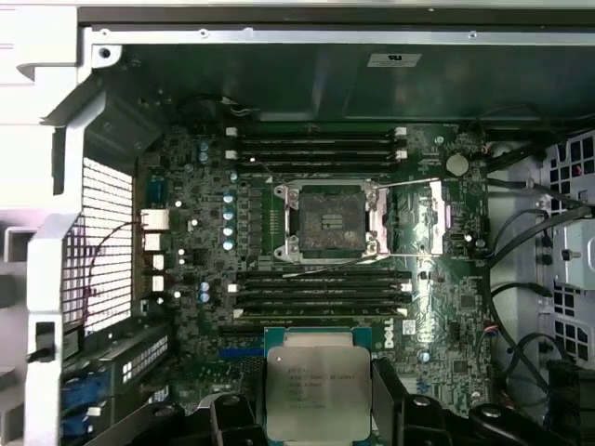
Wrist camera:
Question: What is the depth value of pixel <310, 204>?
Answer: 13 in

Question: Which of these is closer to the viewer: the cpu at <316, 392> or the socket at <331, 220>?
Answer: The cpu

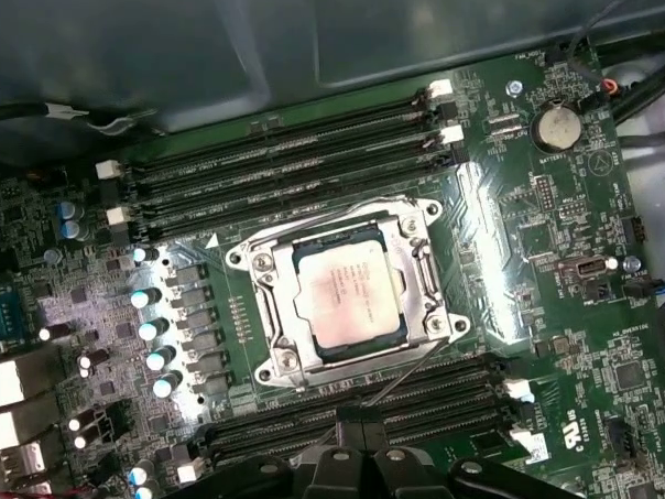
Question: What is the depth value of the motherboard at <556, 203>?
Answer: 8 in

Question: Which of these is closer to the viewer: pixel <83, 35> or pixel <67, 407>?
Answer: Pixel <83, 35>

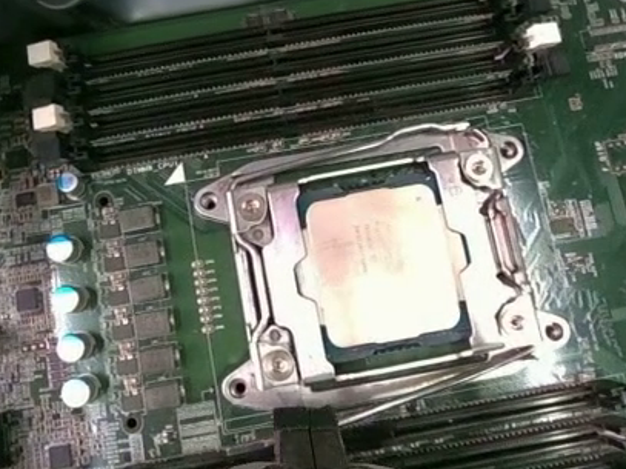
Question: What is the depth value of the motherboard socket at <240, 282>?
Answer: 7 in

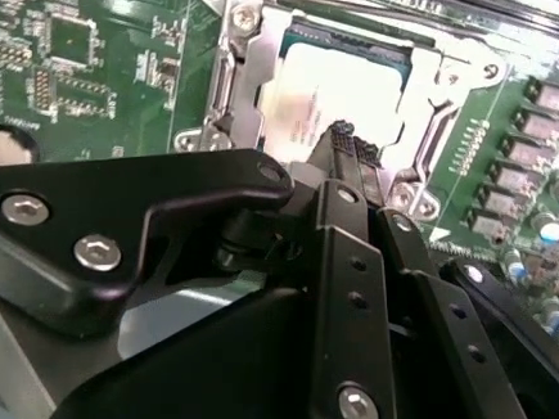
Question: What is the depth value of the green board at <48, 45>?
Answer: 7 in

